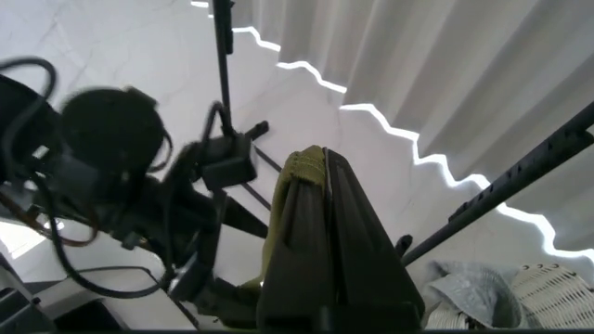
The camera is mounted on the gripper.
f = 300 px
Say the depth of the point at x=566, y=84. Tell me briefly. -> The point at x=566, y=84 sits about 85.6cm away.
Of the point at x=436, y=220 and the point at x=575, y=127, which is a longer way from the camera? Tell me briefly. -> the point at x=436, y=220
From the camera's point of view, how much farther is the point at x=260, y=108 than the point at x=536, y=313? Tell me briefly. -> About 67.4cm.
